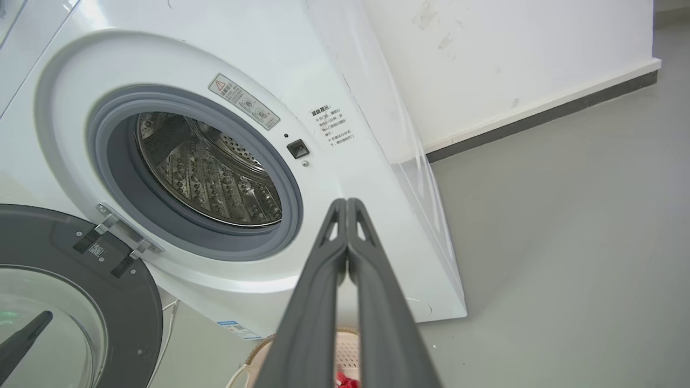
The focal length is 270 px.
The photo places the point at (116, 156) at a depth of 16.7 inches.
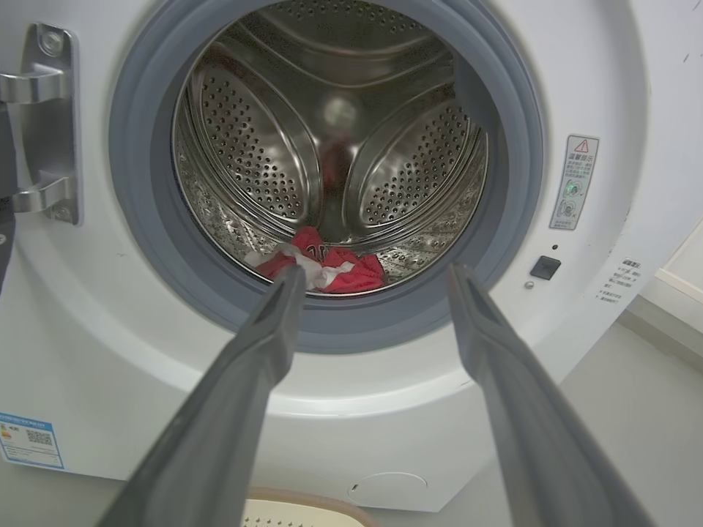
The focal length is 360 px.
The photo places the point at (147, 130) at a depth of 10.5 inches.
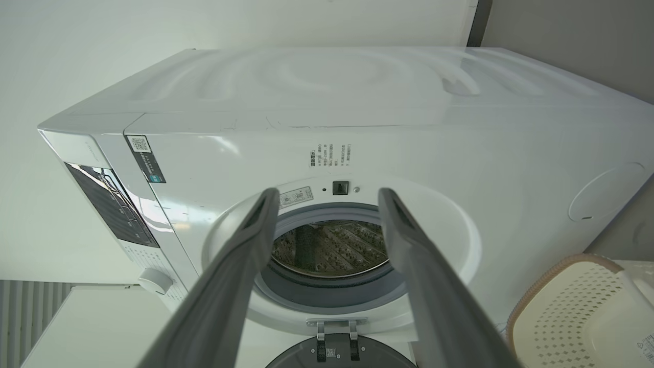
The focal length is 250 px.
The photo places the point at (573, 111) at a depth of 12.3 inches.
